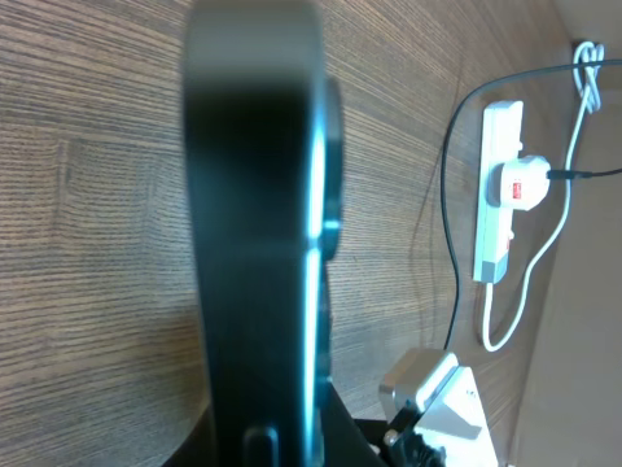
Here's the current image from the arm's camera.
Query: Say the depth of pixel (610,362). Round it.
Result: Around 80 centimeters.
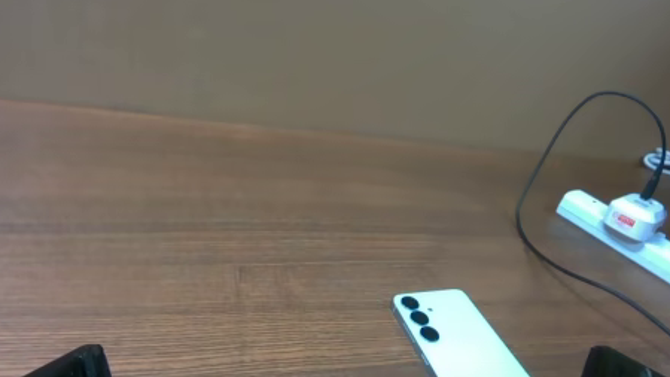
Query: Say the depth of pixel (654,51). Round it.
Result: Around 71 centimeters.
